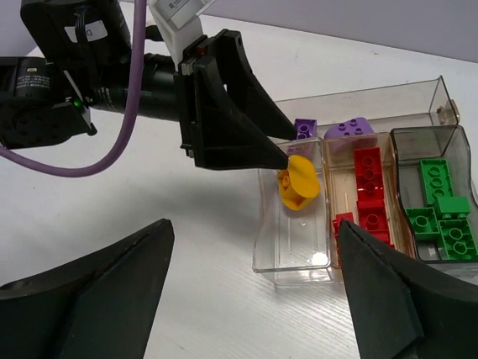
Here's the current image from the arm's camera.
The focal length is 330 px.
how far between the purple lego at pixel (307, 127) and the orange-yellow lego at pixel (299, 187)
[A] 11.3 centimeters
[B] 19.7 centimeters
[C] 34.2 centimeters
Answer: A
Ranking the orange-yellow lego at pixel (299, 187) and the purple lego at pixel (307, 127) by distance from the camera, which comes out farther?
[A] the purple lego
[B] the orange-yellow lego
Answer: A
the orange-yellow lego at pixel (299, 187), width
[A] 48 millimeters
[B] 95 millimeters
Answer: A
